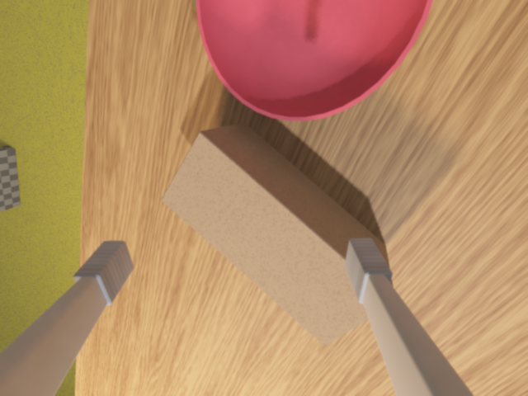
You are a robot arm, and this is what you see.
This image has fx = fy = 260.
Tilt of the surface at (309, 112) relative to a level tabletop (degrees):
64 deg
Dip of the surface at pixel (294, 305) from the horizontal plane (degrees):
0 deg
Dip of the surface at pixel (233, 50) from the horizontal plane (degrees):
46 deg
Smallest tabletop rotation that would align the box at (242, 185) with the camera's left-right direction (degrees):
37 deg
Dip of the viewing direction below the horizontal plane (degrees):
62 deg
